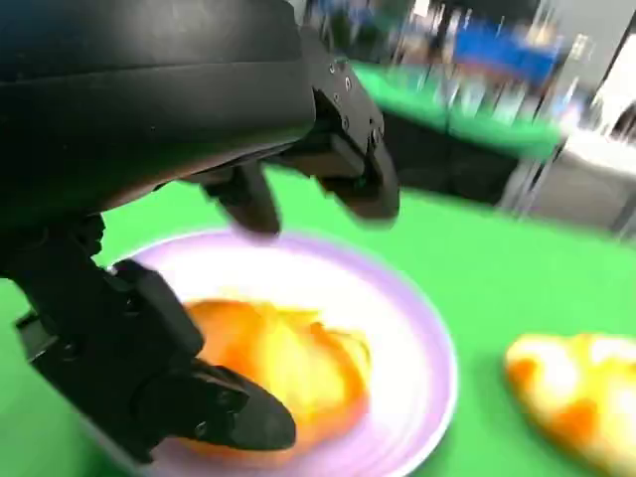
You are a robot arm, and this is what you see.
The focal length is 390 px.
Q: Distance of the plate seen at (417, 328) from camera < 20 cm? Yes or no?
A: no
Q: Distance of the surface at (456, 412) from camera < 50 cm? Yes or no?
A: yes
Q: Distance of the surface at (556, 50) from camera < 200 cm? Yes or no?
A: yes
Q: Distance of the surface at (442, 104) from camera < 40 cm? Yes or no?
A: no
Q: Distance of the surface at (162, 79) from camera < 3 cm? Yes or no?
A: no
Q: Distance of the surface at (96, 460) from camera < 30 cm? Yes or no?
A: yes
